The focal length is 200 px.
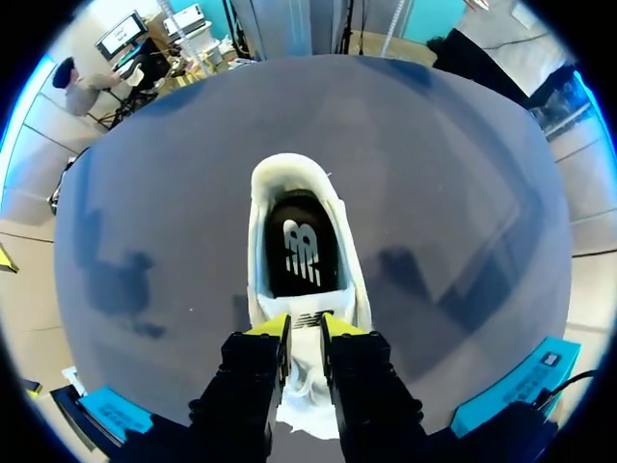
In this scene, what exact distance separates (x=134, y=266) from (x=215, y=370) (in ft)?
0.645

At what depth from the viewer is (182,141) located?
0.813 feet

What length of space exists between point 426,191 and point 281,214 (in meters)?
0.184

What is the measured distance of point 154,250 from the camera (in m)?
0.230

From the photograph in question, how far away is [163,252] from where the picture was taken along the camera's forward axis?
0.750ft

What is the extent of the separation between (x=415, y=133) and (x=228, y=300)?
33.1 cm

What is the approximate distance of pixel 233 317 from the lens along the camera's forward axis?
0.215m

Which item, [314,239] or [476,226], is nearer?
[314,239]

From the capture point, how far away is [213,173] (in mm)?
238

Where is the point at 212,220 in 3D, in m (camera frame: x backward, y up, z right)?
(-0.230, 0.019, -0.115)

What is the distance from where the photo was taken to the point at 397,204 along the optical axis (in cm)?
22.2

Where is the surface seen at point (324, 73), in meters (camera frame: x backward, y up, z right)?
(-0.251, 0.262, 0.029)

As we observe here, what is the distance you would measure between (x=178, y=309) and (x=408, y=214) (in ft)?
1.029

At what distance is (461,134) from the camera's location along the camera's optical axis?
231 mm

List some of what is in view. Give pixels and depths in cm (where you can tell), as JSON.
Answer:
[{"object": "white shoe", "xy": [307, 251], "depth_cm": 17.8}, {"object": "tongue", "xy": [307, 340]}]

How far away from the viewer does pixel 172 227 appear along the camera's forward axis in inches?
9.13

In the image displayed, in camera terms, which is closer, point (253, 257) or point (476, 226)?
point (253, 257)
